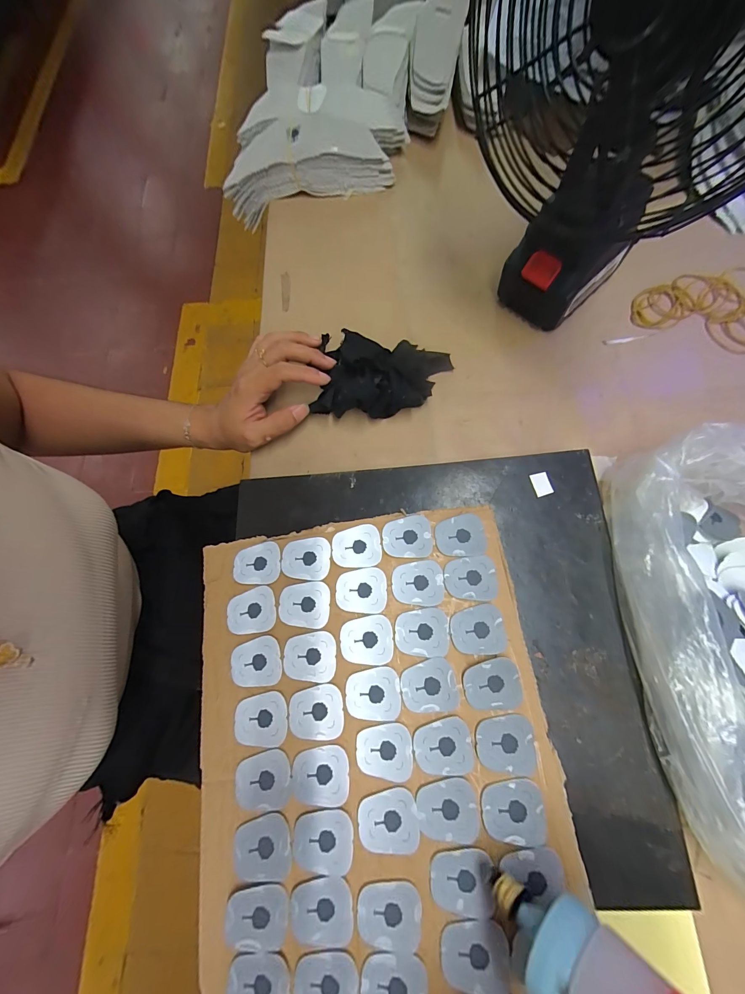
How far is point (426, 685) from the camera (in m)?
0.24
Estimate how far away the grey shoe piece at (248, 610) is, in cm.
26.4
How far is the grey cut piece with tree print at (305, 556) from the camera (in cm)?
27.1
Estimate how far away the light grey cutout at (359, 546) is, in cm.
27.1
